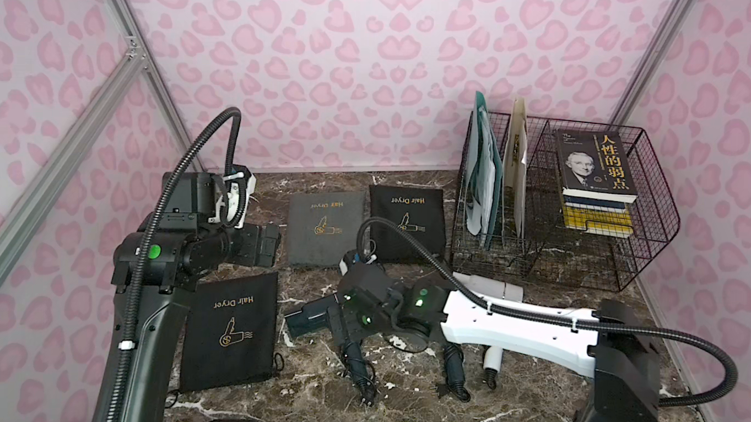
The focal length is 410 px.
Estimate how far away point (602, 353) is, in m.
0.438
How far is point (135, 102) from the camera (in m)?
0.966
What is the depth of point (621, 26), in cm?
94.4
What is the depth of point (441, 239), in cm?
105.7
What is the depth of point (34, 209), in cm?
63.7
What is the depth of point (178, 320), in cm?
44.0
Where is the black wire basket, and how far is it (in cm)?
(604, 187), 88.3 cm
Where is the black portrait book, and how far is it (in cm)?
(594, 164), 93.2 cm
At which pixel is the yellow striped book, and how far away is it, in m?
(576, 210), 0.990 m
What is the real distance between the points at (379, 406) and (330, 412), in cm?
9.8
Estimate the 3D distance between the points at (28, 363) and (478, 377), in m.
0.806
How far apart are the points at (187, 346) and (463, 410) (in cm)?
60.1
